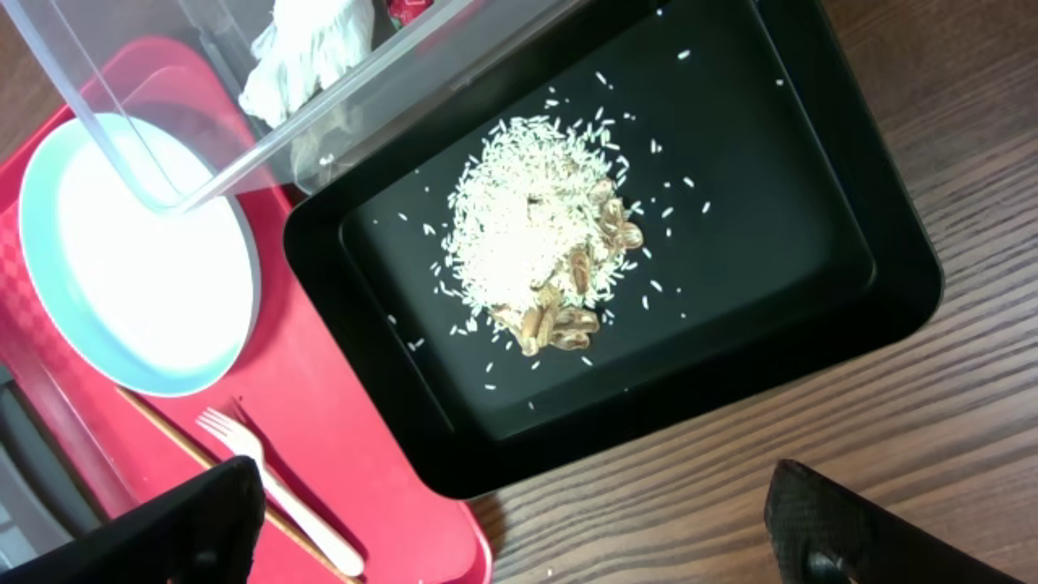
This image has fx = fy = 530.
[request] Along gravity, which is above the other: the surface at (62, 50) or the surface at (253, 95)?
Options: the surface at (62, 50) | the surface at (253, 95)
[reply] the surface at (62, 50)
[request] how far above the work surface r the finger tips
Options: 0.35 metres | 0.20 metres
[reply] 0.20 metres
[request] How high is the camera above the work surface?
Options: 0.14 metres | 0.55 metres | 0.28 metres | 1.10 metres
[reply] 0.28 metres
